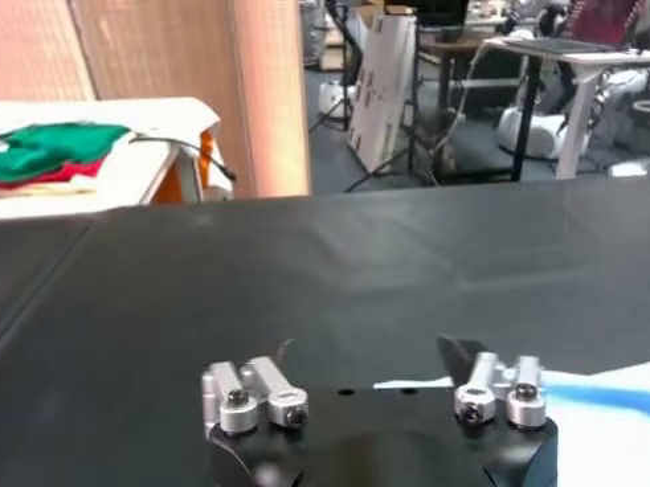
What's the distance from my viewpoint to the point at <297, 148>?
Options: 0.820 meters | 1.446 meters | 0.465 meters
1.446 meters
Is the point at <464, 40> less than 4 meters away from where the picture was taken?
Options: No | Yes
Yes
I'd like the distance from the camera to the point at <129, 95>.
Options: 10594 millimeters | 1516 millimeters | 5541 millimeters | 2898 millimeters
1516 millimeters
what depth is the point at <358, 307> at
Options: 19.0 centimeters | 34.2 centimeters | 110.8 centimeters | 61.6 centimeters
34.2 centimeters
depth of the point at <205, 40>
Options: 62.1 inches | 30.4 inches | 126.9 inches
62.1 inches
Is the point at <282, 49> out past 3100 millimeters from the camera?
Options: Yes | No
No
